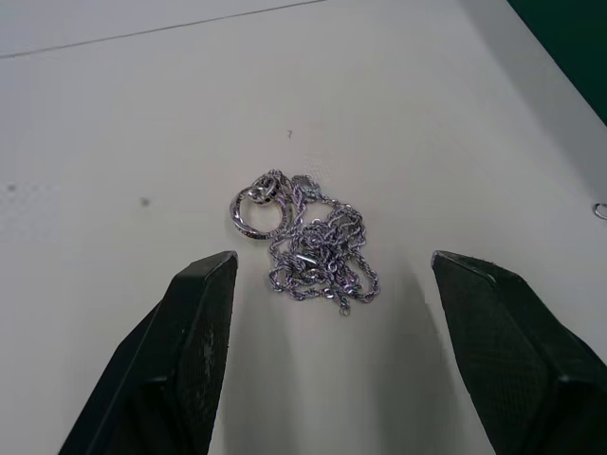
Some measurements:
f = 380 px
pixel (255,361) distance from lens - 4.1 inches
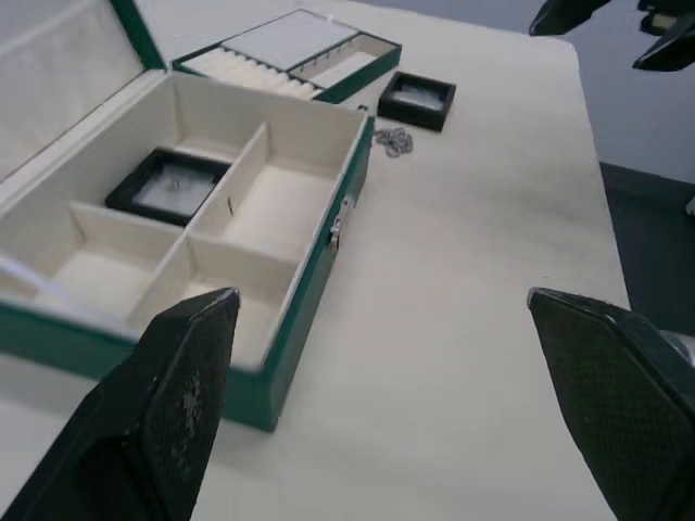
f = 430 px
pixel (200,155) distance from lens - 13.8 inches
